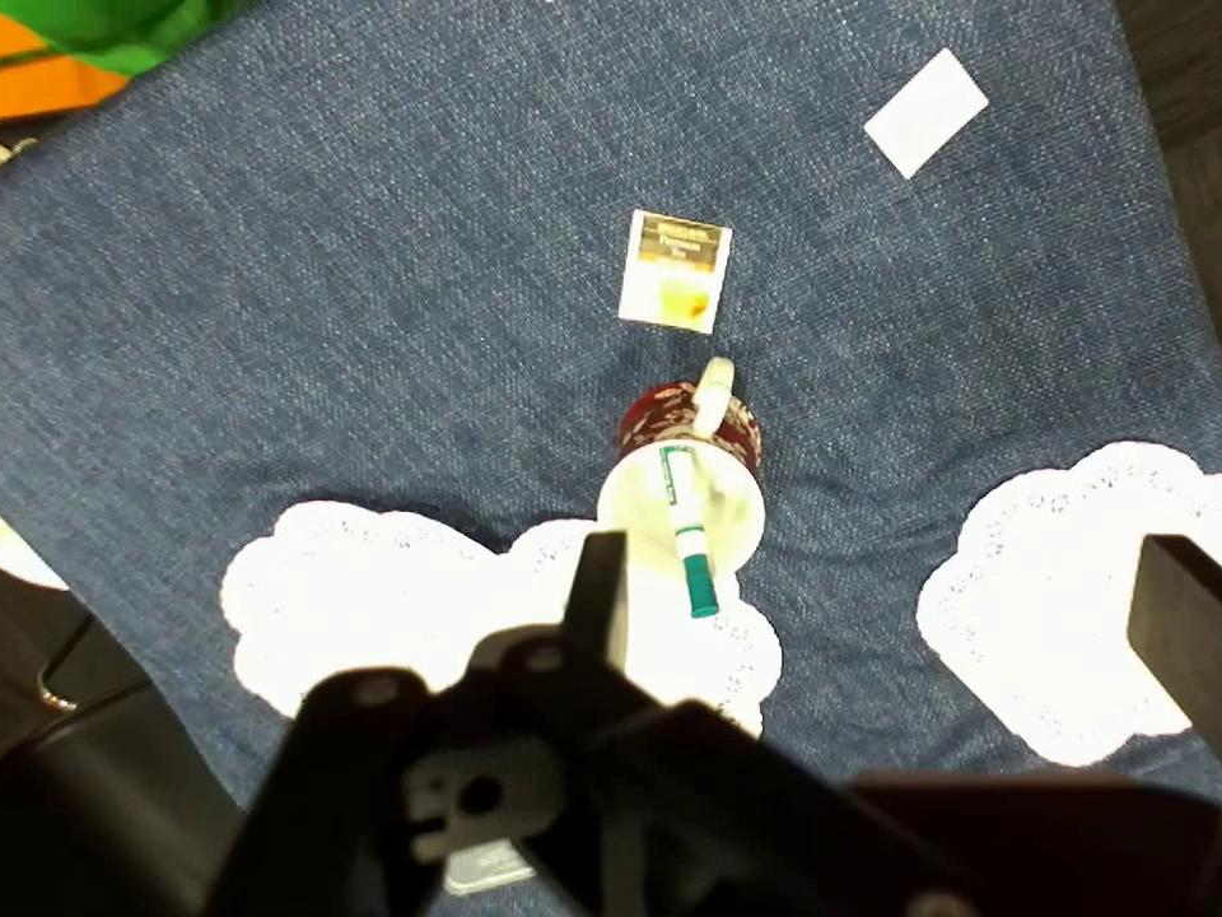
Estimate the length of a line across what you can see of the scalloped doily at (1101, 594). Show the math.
Actual span ≈ 23.0 cm
Endpoints: (990, 710), (1218, 473)
Span in pixels = √((1218 - 990)² + (710 - 473)²) = 329 px
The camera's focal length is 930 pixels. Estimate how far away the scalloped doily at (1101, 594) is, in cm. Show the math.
Distance from the camera = focal length · actual span / span in pixels = 930 · 23.0 / 329 = 65.0 cm
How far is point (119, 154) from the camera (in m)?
0.526
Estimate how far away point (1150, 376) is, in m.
0.578
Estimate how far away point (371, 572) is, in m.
0.642
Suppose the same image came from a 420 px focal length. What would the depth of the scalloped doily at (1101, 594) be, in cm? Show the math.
Distance from the camera = focal length · actual span / span in pixels = 420 · 23.0 / 329 = 29.4 cm
